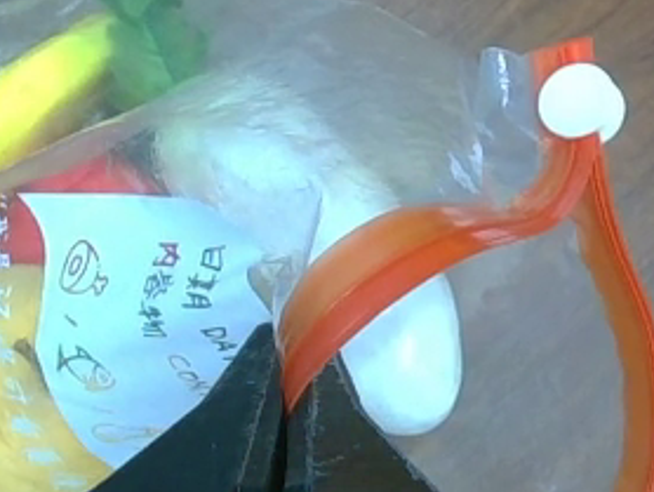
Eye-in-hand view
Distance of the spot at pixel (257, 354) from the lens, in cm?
13.0 centimetres

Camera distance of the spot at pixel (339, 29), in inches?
13.7 inches

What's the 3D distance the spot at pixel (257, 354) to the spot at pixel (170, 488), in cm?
4.6 centimetres

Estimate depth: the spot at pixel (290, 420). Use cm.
11.0 centimetres

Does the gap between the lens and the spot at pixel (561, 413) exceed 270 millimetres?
yes

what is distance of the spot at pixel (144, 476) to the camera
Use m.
0.088 metres

